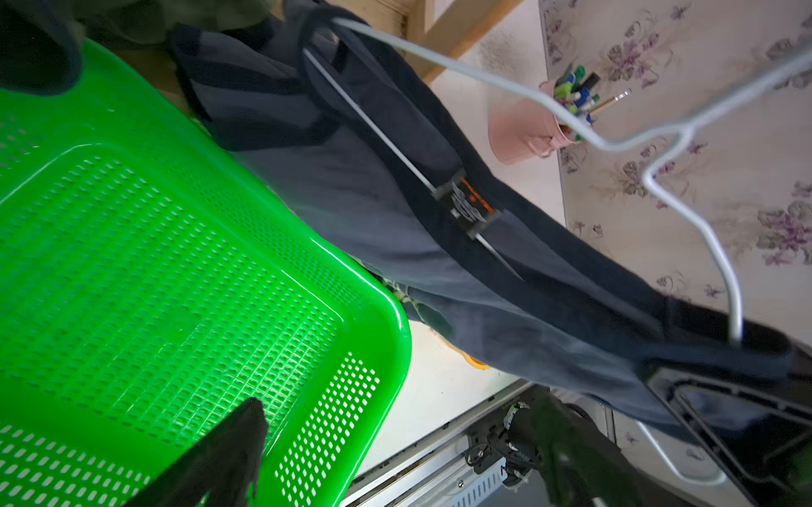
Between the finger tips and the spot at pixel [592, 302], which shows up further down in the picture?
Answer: the finger tips
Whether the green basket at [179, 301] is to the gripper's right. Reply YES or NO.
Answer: NO
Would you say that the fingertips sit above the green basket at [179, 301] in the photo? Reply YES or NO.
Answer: NO
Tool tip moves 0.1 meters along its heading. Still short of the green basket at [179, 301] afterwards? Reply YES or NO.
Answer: YES
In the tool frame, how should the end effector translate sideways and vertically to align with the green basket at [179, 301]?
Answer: left: 0.212 meters, down: 0.076 meters
